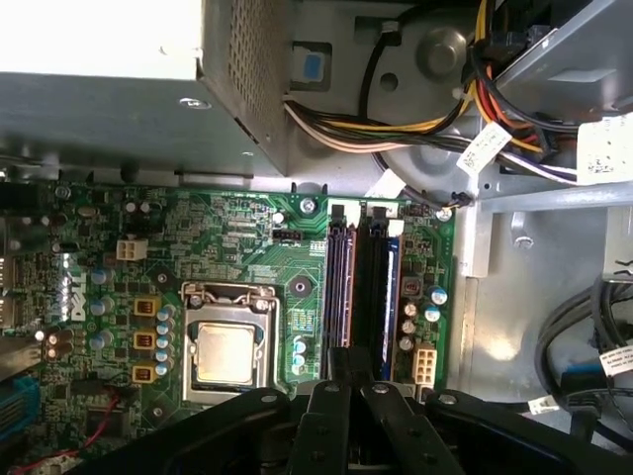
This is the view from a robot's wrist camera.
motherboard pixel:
[238, 248]
